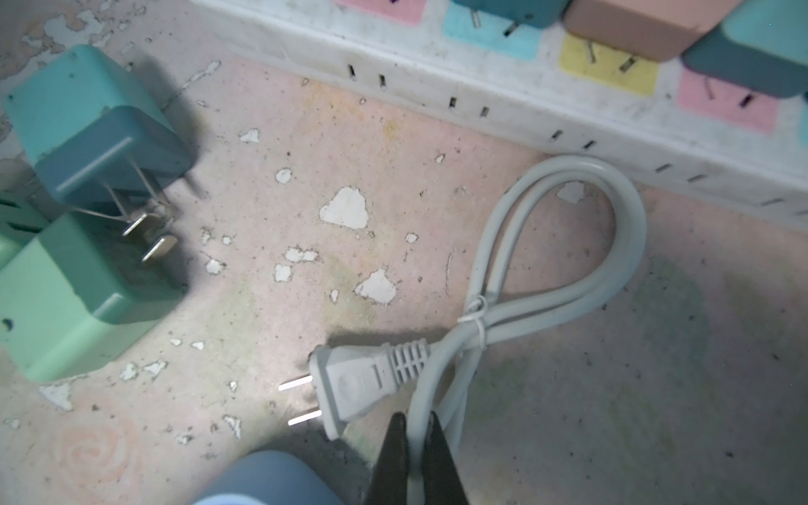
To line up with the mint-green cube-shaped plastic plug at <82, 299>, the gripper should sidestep left.
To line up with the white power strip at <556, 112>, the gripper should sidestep right.
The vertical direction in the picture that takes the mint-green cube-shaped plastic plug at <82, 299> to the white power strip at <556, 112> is up.
